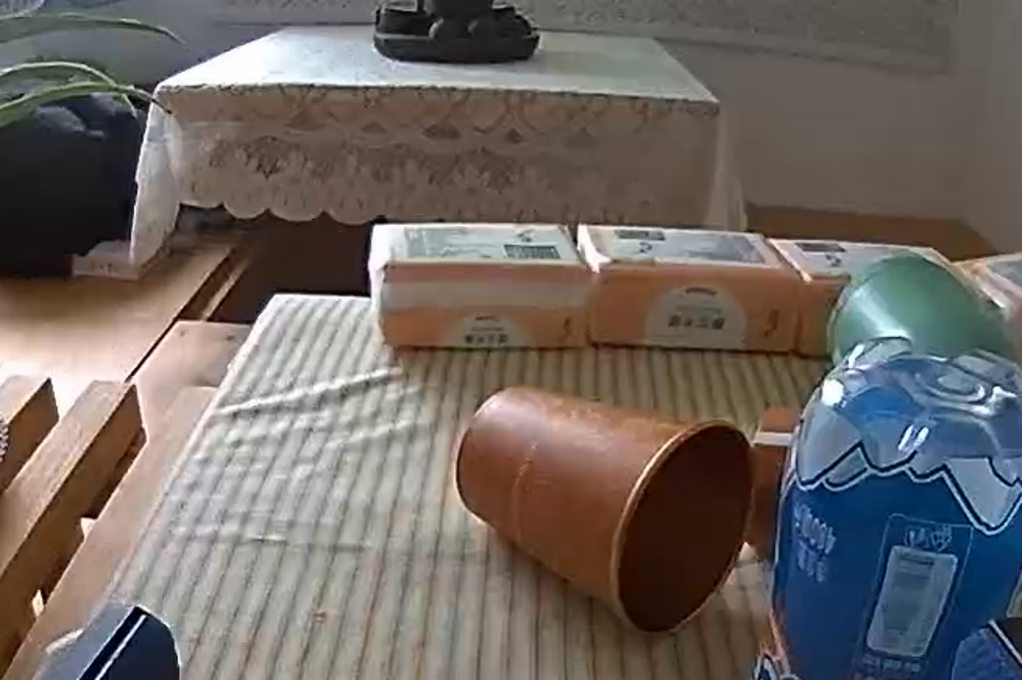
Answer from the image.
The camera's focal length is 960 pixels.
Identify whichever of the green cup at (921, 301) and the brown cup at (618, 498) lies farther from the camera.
green cup
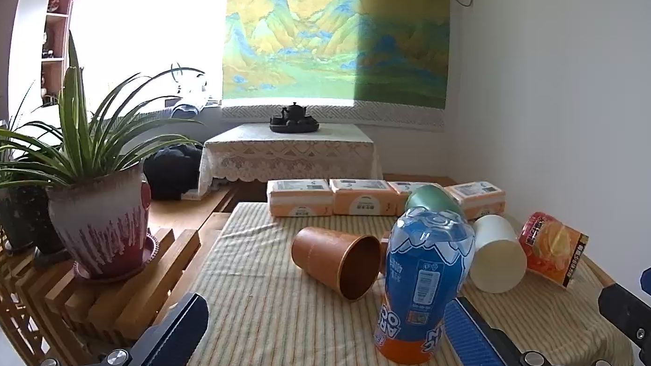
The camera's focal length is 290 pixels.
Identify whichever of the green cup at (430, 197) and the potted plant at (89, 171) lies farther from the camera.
green cup
